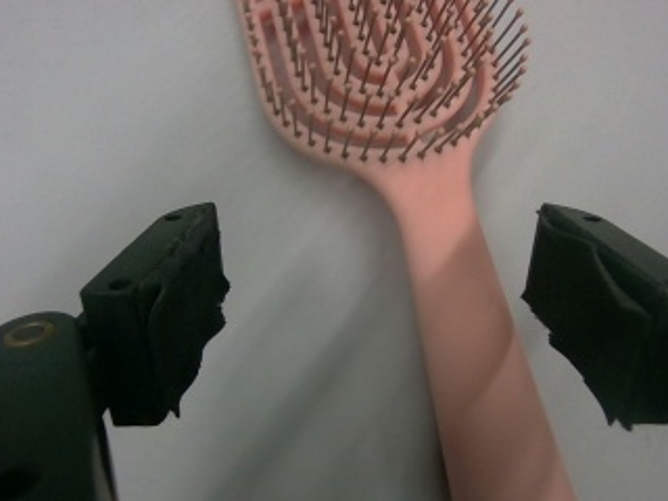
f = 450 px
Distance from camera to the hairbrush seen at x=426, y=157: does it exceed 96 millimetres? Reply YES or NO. YES
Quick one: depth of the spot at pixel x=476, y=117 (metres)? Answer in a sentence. Along the camera's viewing axis, the spot at pixel x=476, y=117 is 0.133 metres out.
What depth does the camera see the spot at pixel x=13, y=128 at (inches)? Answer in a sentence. The camera is separated from the spot at pixel x=13, y=128 by 5.4 inches.
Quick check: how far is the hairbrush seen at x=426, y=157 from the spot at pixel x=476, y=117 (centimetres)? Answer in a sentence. The hairbrush seen at x=426, y=157 and the spot at pixel x=476, y=117 are 2.1 centimetres apart.
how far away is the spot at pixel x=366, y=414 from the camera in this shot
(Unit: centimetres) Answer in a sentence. The spot at pixel x=366, y=414 appears at a camera distance of 12.7 centimetres.
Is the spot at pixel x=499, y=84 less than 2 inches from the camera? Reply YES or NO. NO
